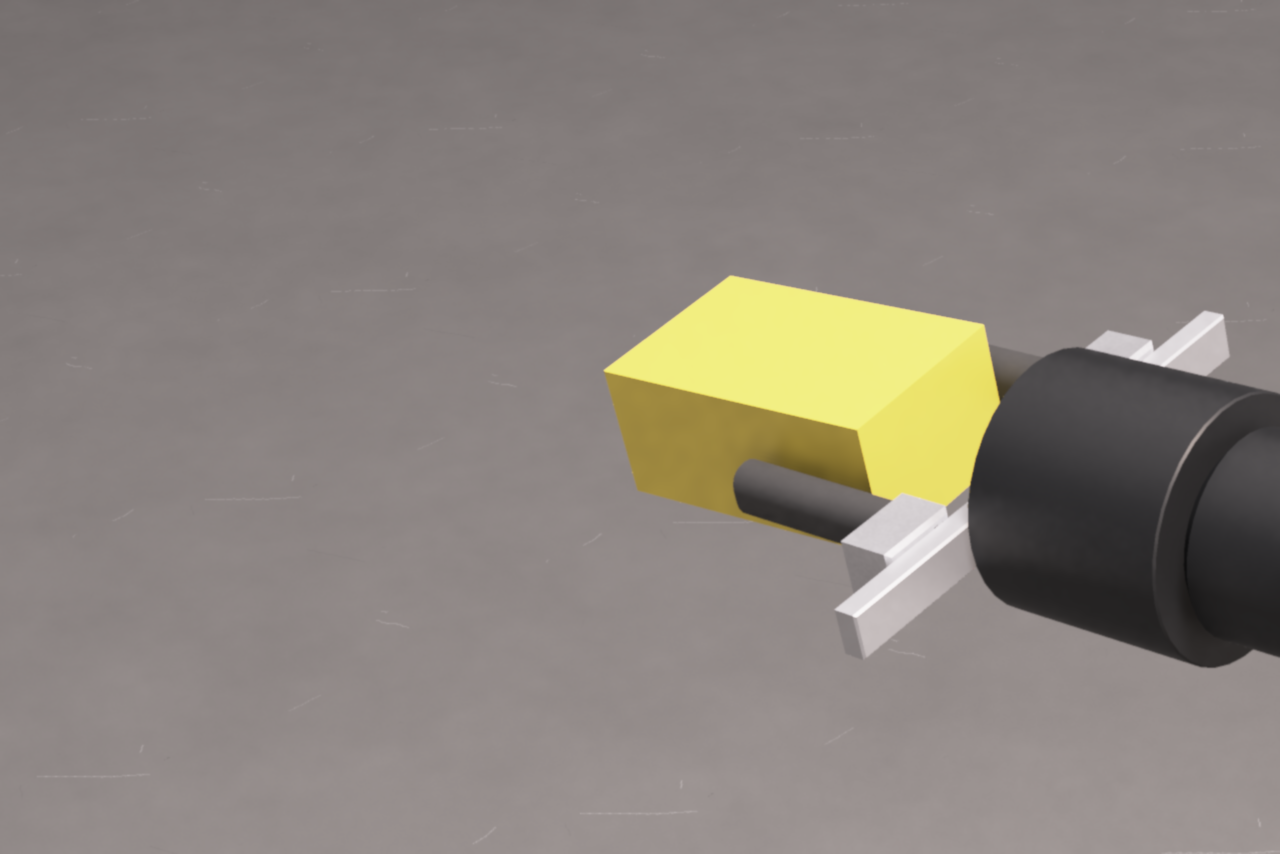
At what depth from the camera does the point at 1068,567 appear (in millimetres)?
584

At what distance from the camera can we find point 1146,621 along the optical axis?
0.576 m

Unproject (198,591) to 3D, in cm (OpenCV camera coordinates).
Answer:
(-17.5, 6.5, 113.6)

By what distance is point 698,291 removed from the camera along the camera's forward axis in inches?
53.27

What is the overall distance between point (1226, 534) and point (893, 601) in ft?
0.230

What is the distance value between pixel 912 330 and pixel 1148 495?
0.103 meters

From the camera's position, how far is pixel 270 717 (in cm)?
105.6

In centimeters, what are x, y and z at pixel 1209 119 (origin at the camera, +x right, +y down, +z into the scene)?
(29.8, -16.1, 150.6)

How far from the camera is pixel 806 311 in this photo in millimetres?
676

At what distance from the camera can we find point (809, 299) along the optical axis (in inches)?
26.82

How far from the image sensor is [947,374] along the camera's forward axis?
0.644m

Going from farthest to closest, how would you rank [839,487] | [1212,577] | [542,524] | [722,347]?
[542,524] > [722,347] > [839,487] > [1212,577]

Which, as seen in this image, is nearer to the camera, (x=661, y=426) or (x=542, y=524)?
(x=661, y=426)

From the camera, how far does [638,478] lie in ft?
2.258

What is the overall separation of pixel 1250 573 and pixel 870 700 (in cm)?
49.6

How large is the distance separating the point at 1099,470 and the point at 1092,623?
0.116 ft

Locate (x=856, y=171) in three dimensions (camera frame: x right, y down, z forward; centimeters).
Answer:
(11.1, -13.0, 146.7)

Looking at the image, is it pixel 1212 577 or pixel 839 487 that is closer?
pixel 1212 577

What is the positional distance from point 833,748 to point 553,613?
0.463ft

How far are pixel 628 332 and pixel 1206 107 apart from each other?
0.386m

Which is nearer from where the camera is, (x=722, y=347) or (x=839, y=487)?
(x=839, y=487)

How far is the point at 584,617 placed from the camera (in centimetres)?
110.6

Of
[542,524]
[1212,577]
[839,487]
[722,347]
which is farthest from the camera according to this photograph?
[542,524]
